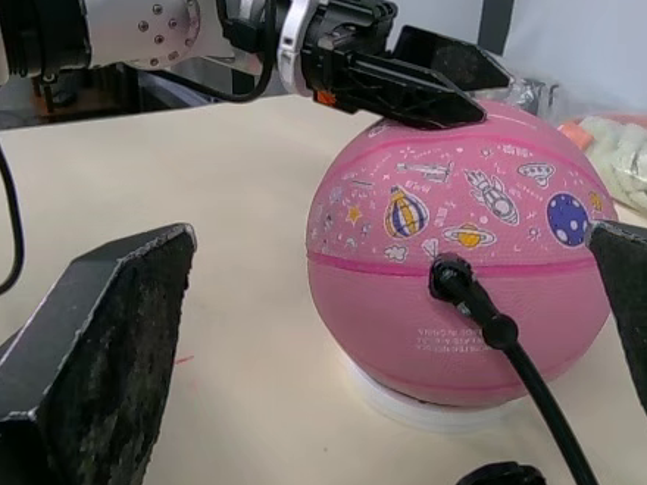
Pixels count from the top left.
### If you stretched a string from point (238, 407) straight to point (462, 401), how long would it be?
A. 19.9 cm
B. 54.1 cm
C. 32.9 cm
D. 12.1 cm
D.

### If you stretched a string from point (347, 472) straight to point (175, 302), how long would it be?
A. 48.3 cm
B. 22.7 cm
B.

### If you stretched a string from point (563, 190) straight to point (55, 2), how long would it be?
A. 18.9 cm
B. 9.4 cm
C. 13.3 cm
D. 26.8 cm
D.

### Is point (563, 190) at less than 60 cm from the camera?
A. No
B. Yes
B.

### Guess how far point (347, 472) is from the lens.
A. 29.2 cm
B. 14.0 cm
A.

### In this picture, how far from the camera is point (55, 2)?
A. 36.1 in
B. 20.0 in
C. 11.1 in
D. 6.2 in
C.

